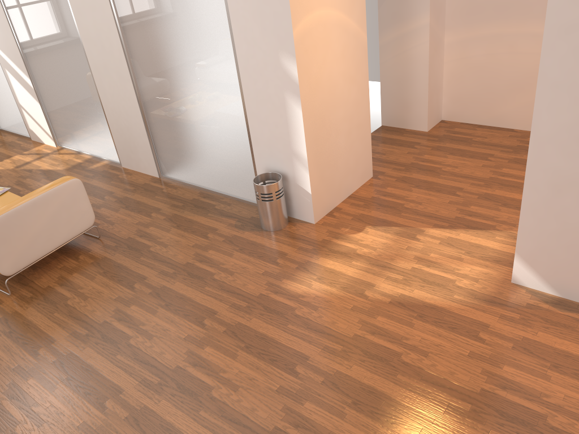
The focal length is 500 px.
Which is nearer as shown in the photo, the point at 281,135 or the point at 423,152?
the point at 281,135

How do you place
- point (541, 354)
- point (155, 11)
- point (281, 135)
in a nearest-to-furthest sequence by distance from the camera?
point (541, 354) → point (281, 135) → point (155, 11)

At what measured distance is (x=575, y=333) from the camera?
2964mm

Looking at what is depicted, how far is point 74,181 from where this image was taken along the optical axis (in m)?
4.23

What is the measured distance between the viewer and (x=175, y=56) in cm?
450

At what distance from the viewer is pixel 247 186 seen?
473cm

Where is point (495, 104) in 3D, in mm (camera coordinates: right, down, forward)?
(2286, -1255, 5577)

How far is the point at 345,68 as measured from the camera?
418cm

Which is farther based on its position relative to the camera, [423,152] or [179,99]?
[423,152]

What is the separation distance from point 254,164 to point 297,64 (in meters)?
1.12

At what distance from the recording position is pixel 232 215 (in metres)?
4.68

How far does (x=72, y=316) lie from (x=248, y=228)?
62.2 inches

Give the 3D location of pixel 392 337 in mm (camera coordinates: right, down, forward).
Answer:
(637, 749, 3112)

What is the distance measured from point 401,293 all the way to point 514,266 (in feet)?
2.50

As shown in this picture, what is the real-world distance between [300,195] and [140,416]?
2.19 m

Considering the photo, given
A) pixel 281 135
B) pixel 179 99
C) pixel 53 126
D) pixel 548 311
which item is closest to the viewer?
pixel 548 311

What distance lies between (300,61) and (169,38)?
1418 millimetres

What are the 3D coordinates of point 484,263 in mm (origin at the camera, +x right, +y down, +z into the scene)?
(1410, 337, 3620)

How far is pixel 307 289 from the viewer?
11.9 feet

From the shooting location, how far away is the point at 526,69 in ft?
17.1

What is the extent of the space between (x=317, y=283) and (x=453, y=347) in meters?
1.07

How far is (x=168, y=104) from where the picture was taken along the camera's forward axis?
193 inches

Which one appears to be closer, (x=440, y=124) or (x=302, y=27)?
(x=302, y=27)
